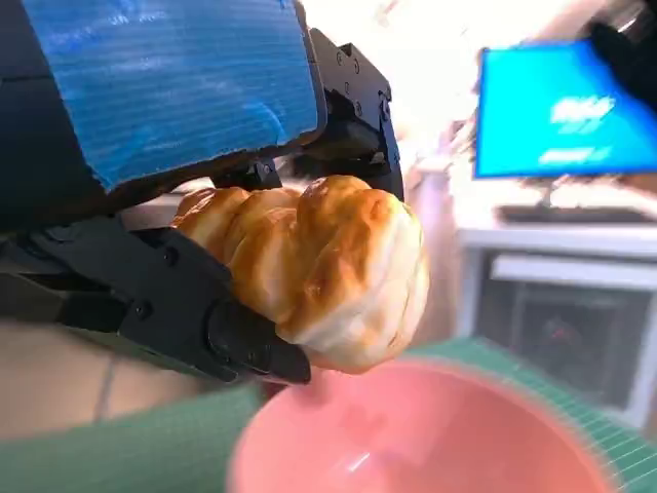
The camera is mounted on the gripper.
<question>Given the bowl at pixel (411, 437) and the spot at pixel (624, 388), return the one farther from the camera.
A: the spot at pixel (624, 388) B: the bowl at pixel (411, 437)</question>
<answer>A</answer>
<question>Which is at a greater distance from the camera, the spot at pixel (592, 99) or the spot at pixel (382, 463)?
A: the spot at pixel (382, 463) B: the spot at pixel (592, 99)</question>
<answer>B</answer>
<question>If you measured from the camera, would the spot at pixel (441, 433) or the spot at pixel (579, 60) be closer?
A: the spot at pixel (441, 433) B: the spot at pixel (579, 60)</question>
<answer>A</answer>
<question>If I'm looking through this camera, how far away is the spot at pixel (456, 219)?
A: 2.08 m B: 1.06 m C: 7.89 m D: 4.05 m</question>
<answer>B</answer>
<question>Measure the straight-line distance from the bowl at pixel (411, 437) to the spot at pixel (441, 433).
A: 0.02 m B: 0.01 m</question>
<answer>A</answer>
